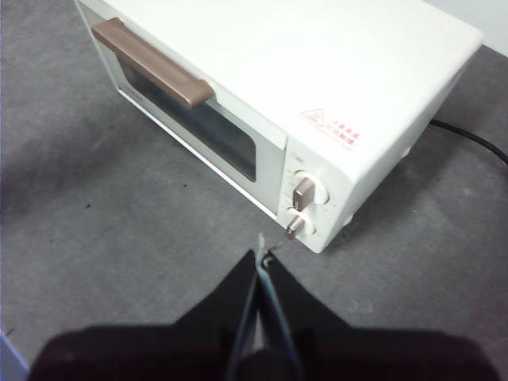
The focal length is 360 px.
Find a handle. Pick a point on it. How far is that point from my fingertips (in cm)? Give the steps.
Where the fingertips would meet: pixel (259, 258), depth ≈ 13.4 cm
Handle: pixel (189, 90), depth ≈ 29.6 cm
Forward = object depth − fingertip depth = 29.6 − 13.4 = 16.2 cm
Right of the fingertips ≈ -5.8 cm
Down from the fingertips ≈ -10.7 cm
Distance = √(forward² + right² + down²) = √(16.2² + (-5.8)² + (-10.7)²) = 20.3 cm
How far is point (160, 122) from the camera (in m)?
0.47
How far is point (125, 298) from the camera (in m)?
0.40
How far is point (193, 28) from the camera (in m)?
0.31
